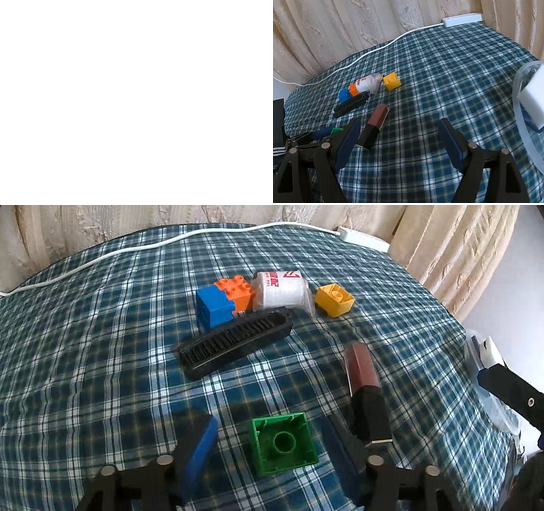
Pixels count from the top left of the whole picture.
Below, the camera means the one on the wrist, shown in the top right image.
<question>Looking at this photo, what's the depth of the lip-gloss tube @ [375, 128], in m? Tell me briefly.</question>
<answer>From where the picture was taken, the lip-gloss tube @ [375, 128] is about 0.202 m away.</answer>
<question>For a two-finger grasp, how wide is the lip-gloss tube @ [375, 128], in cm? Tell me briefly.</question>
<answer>The estimated width of the lip-gloss tube @ [375, 128] is 2.6 cm.</answer>
